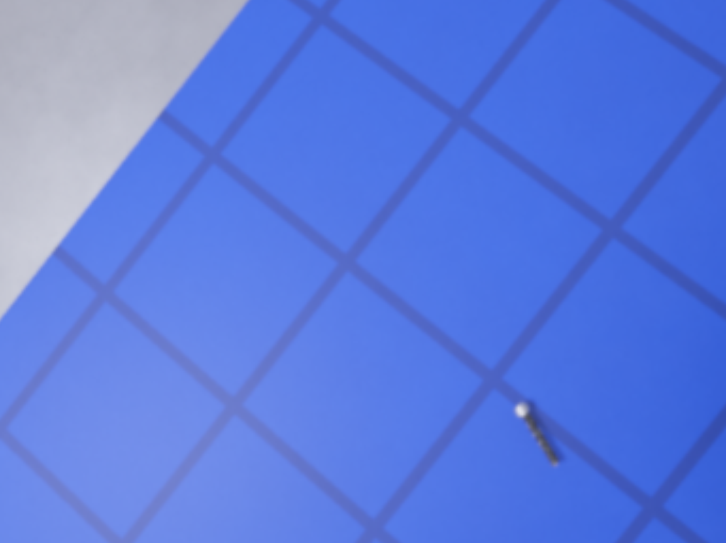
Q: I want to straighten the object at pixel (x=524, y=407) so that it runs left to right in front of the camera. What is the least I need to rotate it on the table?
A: 59 degrees
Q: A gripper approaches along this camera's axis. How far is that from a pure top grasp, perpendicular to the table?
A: 11 degrees
